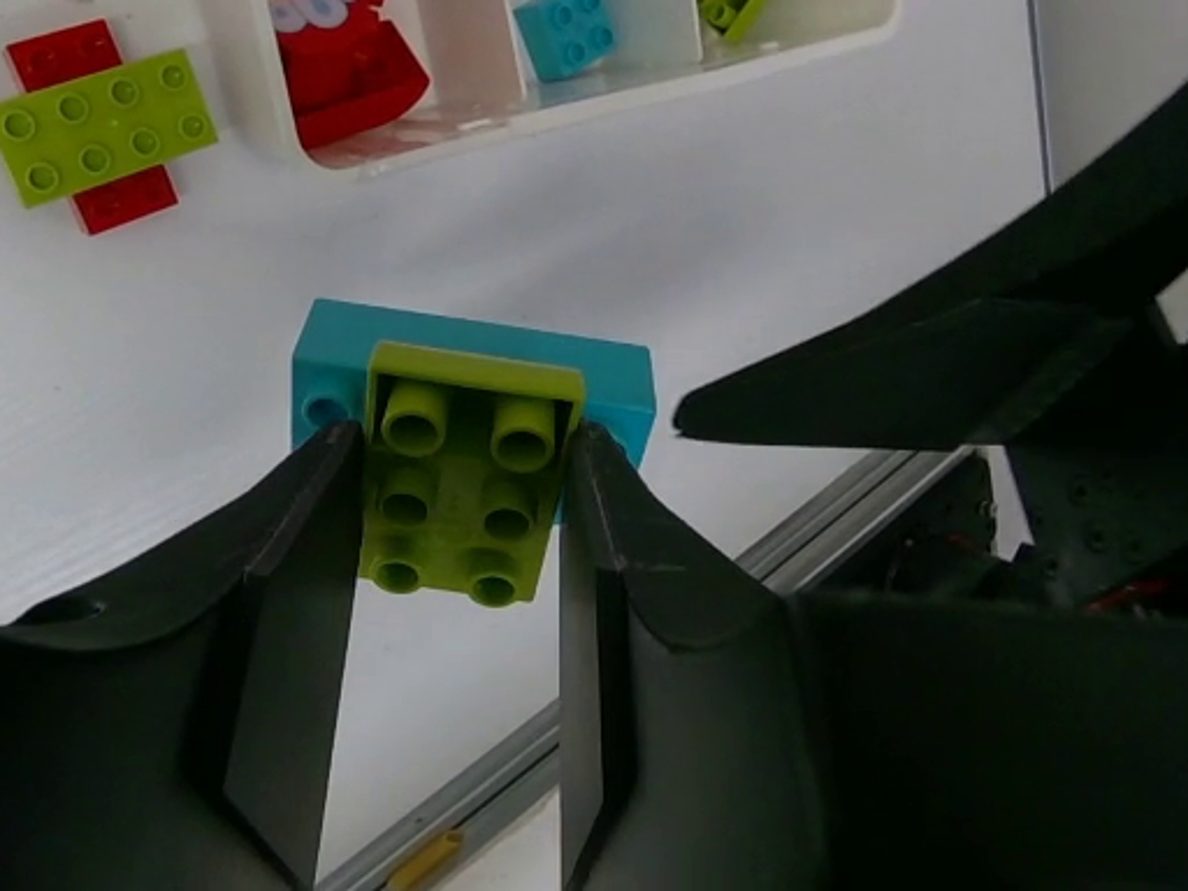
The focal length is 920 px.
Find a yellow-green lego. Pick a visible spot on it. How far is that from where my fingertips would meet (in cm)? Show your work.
Where the fingertips would meet: at (443, 444), depth ≈ 14.9 cm
Yellow-green lego: at (80, 135), depth ≈ 27.5 cm
Forward = object depth - fingertip depth = 27.5 - 14.9 = 12.6 cm
Right of the fingertips ≈ -11.5 cm
Down from the fingertips ≈ -7.9 cm
Distance = sqrt(forward^2 + right^2 + down^2) = sqrt(12.6^2 + (-11.5)^2 + (-7.9)^2) = 18.8 cm
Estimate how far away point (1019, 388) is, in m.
0.188
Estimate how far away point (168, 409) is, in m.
0.341
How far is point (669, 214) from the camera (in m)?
0.452
